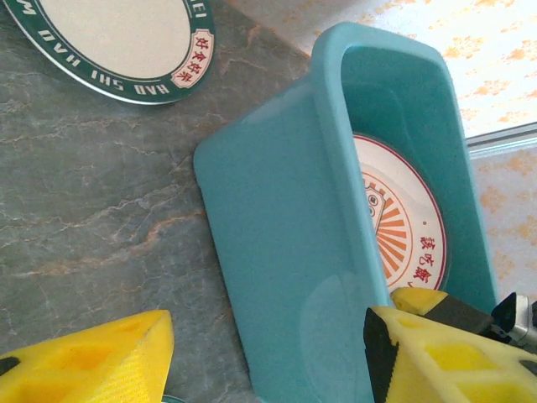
The distance separating the teal-blue rectangular plastic bin near <285, 278> from the fingertips is 0.15 metres.
